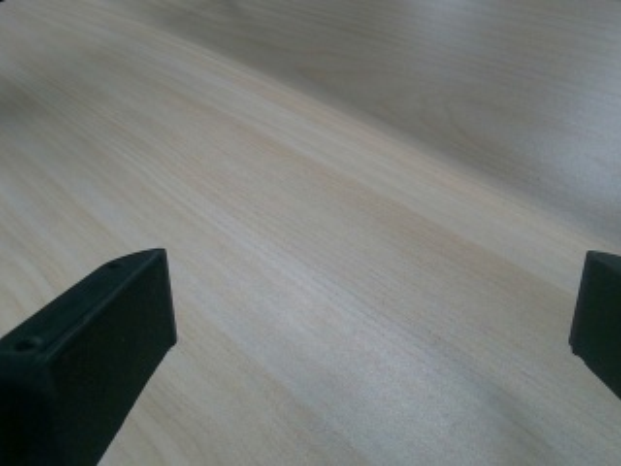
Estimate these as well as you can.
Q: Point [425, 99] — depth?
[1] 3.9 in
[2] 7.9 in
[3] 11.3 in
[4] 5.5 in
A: [2] 7.9 in
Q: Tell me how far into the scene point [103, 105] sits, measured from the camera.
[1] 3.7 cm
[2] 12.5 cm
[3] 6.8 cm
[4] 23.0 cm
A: [4] 23.0 cm
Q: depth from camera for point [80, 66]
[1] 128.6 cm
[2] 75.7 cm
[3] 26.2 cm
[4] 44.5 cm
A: [3] 26.2 cm
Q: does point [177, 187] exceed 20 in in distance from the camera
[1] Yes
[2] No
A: [2] No
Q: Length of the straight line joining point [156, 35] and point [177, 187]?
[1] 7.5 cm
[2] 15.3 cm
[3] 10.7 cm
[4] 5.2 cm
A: [2] 15.3 cm
